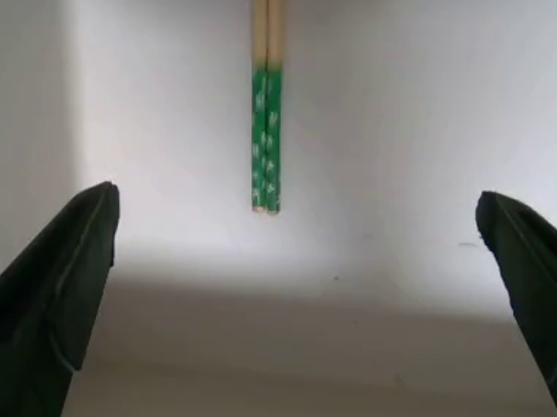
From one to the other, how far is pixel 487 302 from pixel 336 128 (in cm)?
13.5

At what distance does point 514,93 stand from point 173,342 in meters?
0.236

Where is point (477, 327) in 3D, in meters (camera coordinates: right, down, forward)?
(0.117, 0.070, 0.283)

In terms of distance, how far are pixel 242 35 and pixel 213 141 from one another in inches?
2.16

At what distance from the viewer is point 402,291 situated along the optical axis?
0.279 m

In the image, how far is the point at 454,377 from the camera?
0.969 ft

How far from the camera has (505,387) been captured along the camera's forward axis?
0.292 metres

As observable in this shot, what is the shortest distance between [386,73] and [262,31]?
0.063 meters

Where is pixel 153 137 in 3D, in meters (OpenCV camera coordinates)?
(-0.066, -0.037, 0.250)

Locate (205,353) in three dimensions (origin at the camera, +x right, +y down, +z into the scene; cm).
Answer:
(-4.6, 9.2, 30.0)

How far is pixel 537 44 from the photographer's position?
229 mm

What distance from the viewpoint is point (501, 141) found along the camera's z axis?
0.808ft

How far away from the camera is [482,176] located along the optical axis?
253 millimetres

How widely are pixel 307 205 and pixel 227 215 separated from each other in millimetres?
45

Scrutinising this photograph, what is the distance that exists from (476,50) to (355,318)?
160 mm

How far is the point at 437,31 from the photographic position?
229 mm

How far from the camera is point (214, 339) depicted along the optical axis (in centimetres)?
29.6

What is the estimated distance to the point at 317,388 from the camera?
0.955 ft
